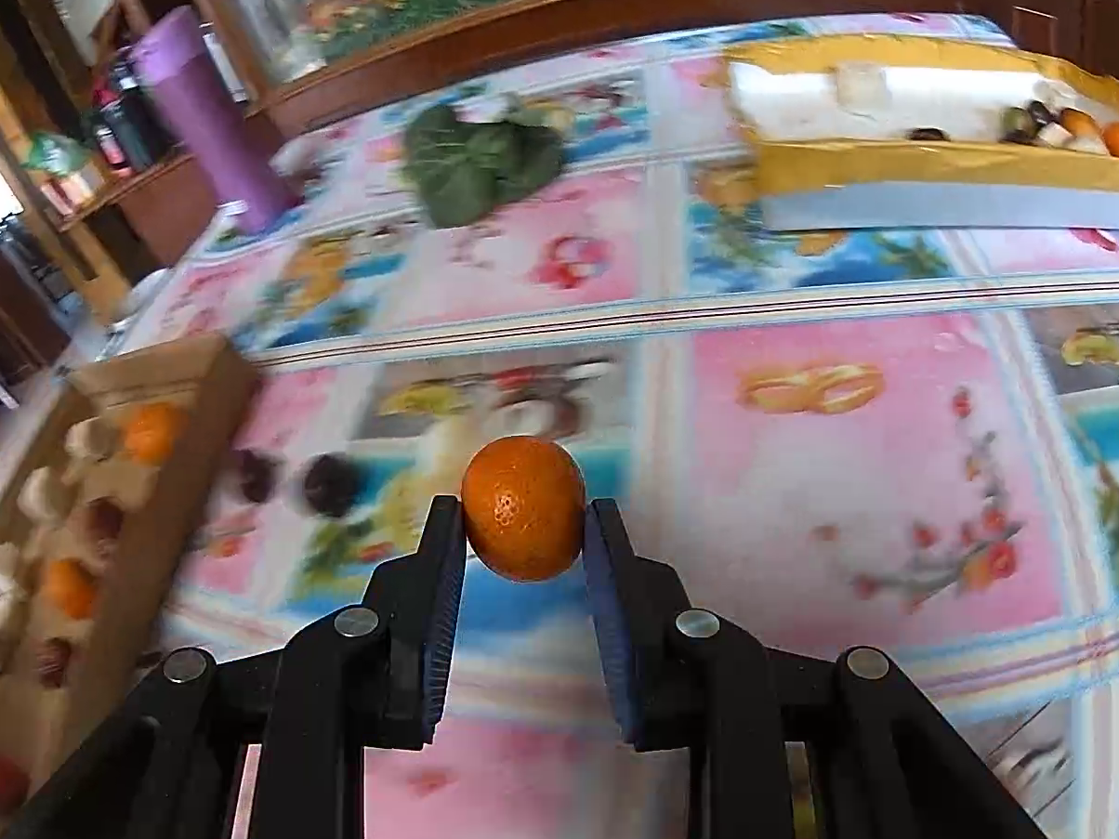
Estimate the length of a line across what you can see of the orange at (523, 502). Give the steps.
True size ≈ 3.2 cm
Opposite edges: (523, 436), (523, 580)
Size in pixels = 580 - 436 = 144 px
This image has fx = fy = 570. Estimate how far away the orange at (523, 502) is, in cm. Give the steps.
Depth = focal length · true size / size in pixels = 570 · 3.2 / 144 = 12.7 cm
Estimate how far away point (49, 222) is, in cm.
163.0
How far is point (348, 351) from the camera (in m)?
0.292
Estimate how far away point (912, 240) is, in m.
0.215
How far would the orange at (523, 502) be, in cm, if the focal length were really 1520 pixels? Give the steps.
Depth = focal length · true size / size in pixels = 1520 · 3.2 / 144 = 33.8 cm
